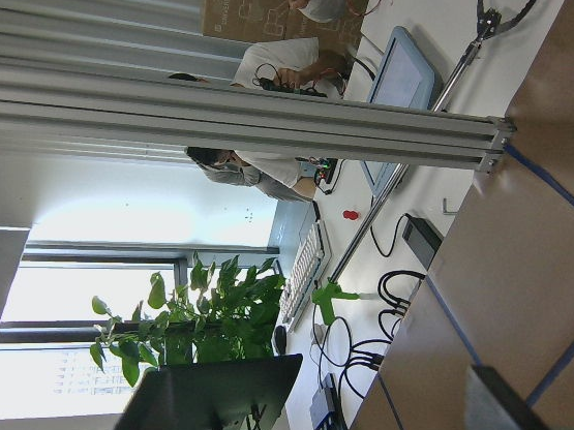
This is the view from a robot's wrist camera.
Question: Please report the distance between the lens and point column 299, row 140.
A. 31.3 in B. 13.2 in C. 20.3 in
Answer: C

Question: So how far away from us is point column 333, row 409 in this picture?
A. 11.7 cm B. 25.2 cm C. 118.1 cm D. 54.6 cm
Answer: C

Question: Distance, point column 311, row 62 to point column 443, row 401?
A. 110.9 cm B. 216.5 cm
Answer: A

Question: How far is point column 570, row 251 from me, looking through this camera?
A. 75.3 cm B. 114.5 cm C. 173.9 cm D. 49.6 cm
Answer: D

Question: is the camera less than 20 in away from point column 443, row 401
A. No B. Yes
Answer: A

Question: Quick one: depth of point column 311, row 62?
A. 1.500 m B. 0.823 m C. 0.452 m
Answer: A

